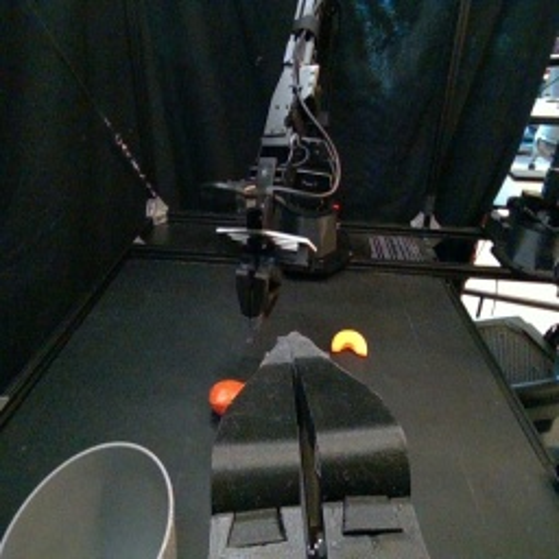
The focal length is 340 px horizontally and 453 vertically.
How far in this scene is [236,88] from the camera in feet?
3.323

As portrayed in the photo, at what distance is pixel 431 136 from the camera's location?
99.7 centimetres

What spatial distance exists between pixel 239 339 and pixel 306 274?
9.32 inches

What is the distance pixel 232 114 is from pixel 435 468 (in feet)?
2.871

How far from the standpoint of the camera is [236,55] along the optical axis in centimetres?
99.5

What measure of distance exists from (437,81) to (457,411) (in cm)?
72.9

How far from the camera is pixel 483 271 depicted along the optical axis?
0.848 m

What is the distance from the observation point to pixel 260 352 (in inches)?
24.04

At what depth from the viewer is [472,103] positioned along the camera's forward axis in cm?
97.5

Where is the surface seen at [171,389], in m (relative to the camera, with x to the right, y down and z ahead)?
(-0.172, 0.132, 0.544)

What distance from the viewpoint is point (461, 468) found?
445mm

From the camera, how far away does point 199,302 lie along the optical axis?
2.376ft

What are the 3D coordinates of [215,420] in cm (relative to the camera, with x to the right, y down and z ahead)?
(-9.4, 15.5, 50.0)

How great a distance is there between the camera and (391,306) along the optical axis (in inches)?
28.31

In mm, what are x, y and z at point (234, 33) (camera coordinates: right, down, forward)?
(-129, -533, 983)
